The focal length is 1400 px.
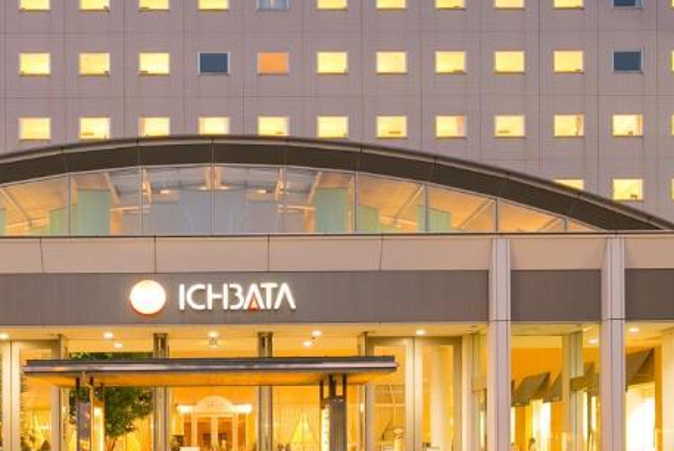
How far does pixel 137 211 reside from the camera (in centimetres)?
2939

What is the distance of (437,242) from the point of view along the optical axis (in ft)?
93.9

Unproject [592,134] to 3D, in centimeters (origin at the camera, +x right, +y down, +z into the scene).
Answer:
(1103, -396, 6259)

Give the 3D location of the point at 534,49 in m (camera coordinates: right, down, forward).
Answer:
(8.61, -7.72, 62.67)

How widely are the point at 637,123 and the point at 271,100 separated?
15960 millimetres

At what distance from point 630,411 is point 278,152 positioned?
9708 millimetres

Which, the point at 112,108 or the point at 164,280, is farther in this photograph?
the point at 112,108

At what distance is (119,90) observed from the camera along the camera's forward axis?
60267 millimetres

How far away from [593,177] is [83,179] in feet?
120

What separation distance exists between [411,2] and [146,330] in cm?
3550

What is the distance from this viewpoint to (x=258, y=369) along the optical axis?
72.3ft

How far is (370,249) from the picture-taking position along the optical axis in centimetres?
2869

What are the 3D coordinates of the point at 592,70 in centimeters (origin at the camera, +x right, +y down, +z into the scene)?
(1109, -681, 6287)

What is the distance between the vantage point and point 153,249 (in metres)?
28.3

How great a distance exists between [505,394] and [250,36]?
3528 cm

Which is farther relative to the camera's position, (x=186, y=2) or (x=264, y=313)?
(x=186, y=2)

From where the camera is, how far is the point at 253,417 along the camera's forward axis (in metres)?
32.2

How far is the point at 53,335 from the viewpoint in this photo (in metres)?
29.2

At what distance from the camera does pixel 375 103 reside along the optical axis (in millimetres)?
61641

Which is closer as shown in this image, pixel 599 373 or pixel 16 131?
pixel 599 373

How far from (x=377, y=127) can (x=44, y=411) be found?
111 ft
